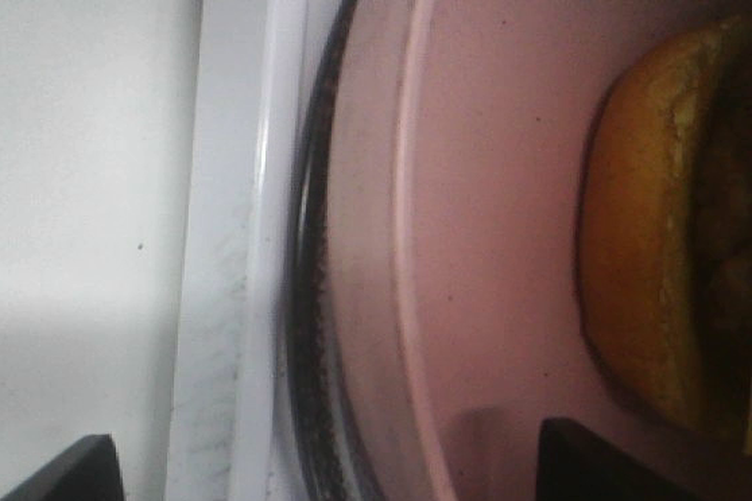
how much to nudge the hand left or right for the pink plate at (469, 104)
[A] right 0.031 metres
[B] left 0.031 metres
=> A
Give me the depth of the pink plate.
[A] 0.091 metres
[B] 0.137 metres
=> B
